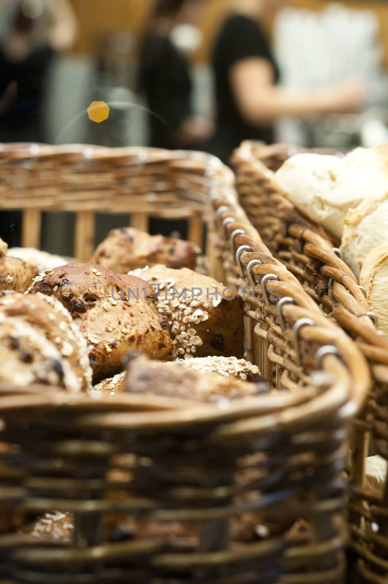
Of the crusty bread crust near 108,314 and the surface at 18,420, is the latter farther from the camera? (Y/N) N.
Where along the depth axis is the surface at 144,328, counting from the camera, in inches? Roughly 22.0 in from the viewpoint.
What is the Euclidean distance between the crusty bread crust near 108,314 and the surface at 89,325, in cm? approx 1.6 cm
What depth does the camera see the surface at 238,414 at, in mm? Around 425 mm.
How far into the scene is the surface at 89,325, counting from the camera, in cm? Looks like 54.7 cm.
